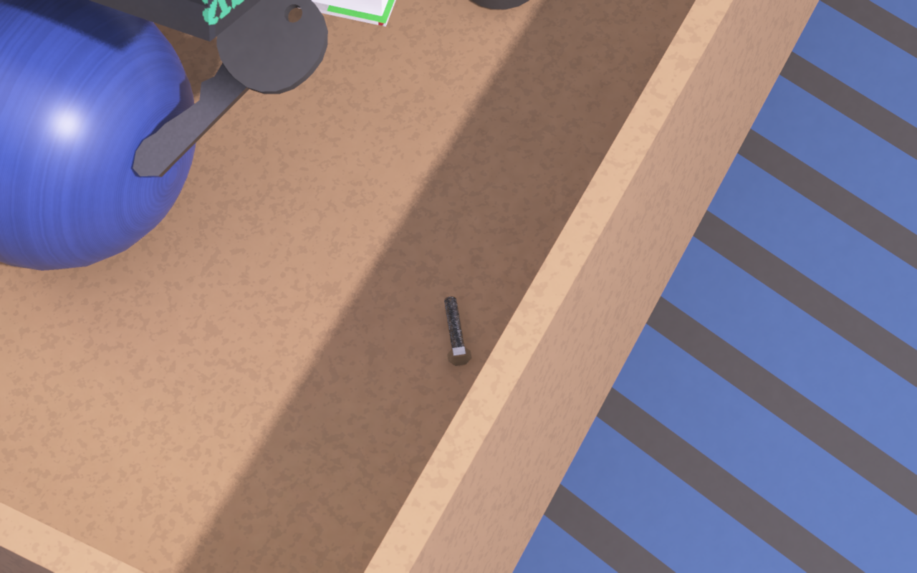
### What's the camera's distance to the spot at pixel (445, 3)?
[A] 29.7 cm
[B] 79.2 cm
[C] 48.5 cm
[C] 48.5 cm

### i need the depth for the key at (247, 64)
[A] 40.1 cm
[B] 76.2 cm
[A] 40.1 cm

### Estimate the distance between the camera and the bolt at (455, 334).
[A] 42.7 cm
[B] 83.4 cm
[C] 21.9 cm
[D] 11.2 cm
[A] 42.7 cm

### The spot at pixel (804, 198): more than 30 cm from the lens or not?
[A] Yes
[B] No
[A] Yes

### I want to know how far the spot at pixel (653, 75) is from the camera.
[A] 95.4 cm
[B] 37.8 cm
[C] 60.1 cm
[B] 37.8 cm

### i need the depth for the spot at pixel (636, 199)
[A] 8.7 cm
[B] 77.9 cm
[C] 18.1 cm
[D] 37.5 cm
[D] 37.5 cm

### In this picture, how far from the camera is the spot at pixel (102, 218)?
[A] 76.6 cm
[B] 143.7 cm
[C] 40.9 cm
[C] 40.9 cm

